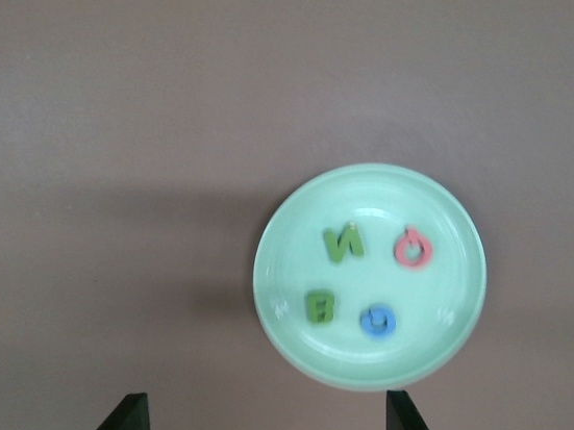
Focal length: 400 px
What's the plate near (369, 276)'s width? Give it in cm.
20.1 centimetres
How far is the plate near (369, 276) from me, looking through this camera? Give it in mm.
364 millimetres
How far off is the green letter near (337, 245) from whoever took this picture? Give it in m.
0.358 metres
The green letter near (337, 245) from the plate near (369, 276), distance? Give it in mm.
41 millimetres
